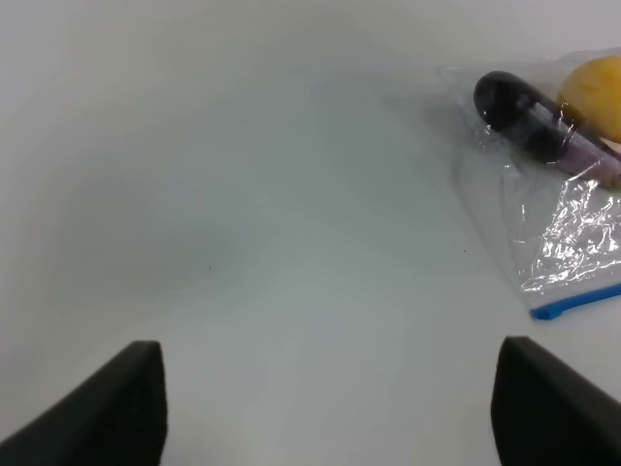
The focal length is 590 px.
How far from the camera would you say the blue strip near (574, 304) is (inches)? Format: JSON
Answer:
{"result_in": 12.8}
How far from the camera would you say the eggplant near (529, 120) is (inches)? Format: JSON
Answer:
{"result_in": 14.5}
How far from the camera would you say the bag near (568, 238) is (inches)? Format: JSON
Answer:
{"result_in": 13.9}
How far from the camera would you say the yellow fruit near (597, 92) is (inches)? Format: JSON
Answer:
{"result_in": 14.3}
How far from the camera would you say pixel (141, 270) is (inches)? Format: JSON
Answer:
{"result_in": 12.7}
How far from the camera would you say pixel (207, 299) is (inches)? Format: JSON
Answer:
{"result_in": 12.3}
